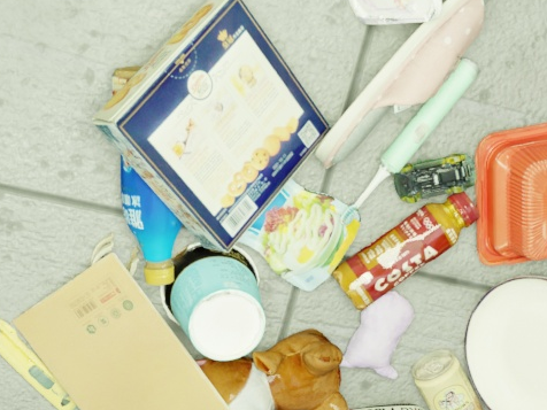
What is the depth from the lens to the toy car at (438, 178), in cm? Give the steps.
Edges: (394, 187), (474, 168)
Actual size across the view ≈ 9.1 cm
Size in pixels = √((474 − 394)² + (187 − 168)²) = 82 px
Focal length ≈ 1050 px
Depth = focal length × actual size ÷ size in pixels = 1050 × 9.1 ÷ 82 = 116.5 cm
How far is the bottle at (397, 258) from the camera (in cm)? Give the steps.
Edges: (343, 292), (473, 202)
Actual size across the view ≈ 17.7 cm
Size in pixels = √((473 − 343)² + (292 − 202)²) = 158 px
Depth = focal length × actual size ÷ size in pixels = 1050 × 17.7 ÷ 158 = 117.6 cm
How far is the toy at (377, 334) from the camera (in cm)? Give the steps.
Edges: (396, 290), (373, 371)
Actual size across the view ≈ 9.8 cm
Size in pixels = √((396 − 373)² + (371 − 290)²) = 84 px
Depth = focal length × actual size ÷ size in pixels = 1050 × 9.8 ÷ 84 = 122.5 cm
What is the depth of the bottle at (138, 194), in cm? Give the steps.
Edges: (114, 70), (171, 284)
Actual size across the view ≈ 22.4 cm
Size in pixels = √((171 − 114)² + (284 − 70)²) = 221 px
Depth = focal length × actual size ÷ size in pixels = 1050 × 22.4 ÷ 221 = 106.4 cm
